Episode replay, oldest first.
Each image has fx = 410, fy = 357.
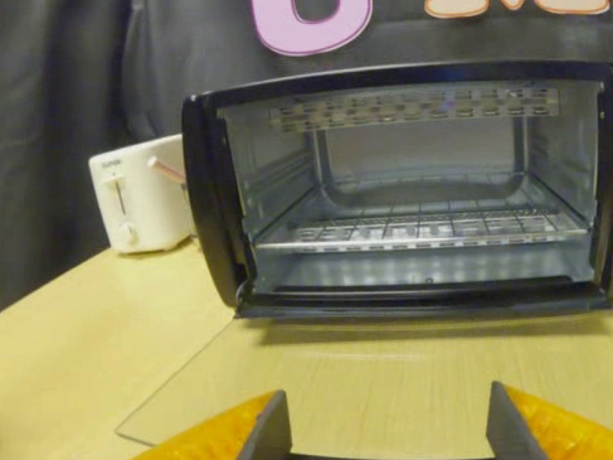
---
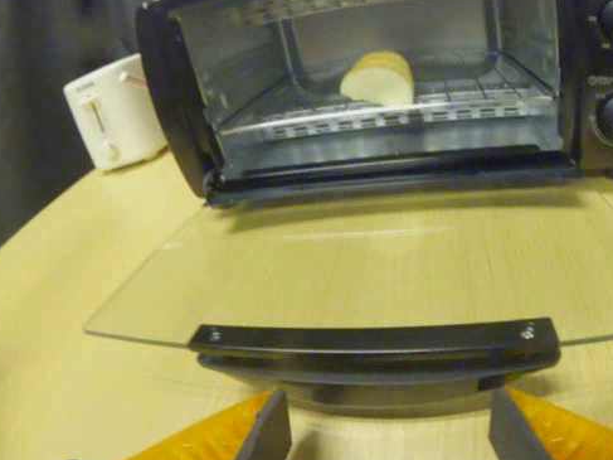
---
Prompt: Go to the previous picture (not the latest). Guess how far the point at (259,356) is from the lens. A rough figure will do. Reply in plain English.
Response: The point at (259,356) lies at roughly 12 in from the camera.

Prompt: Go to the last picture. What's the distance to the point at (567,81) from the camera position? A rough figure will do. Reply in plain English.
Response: The picture puts the point at (567,81) at a depth of 8 in.

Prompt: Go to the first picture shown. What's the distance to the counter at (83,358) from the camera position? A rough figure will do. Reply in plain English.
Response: The counter at (83,358) sits 13 in from the camera.

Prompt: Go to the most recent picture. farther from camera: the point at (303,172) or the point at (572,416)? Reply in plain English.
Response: Between the point at (303,172) and the point at (572,416), the one lying at greater depth is the point at (303,172).

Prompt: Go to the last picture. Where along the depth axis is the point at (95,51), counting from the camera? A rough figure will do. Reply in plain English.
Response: The distance from the camera to the point at (95,51) is 33 in.

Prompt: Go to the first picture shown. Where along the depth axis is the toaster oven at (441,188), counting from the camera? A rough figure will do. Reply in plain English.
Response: Relative to the camera, the toaster oven at (441,188) sits at a depth of 18 in.

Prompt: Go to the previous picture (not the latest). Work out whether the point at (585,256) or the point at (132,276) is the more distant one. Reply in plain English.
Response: Between the point at (132,276) and the point at (585,256), the one that lies farther from the camera is the point at (132,276).

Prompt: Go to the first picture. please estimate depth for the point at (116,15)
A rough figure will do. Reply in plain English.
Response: The point at (116,15) lies at roughly 32 in from the camera.

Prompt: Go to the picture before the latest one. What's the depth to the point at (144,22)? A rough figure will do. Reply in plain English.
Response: The range from the camera to the point at (144,22) is 34 in.

